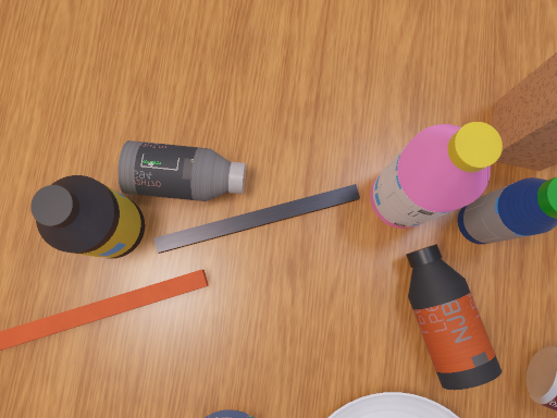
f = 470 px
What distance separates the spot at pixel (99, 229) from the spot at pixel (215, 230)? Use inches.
5
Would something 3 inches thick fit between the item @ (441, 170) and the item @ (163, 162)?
yes
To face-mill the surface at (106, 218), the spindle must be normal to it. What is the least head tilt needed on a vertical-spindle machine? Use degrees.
55
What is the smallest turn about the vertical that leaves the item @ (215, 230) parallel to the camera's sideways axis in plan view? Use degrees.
15
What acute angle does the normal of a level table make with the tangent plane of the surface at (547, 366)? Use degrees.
0
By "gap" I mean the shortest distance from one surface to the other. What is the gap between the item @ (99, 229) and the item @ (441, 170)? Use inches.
9
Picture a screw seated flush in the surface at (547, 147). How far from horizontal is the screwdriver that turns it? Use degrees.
0
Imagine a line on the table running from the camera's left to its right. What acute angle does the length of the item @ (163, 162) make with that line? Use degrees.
6
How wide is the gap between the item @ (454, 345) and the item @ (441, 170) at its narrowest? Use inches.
1
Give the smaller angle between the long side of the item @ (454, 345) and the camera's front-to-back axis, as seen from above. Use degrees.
22
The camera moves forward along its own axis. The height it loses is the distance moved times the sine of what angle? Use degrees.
81
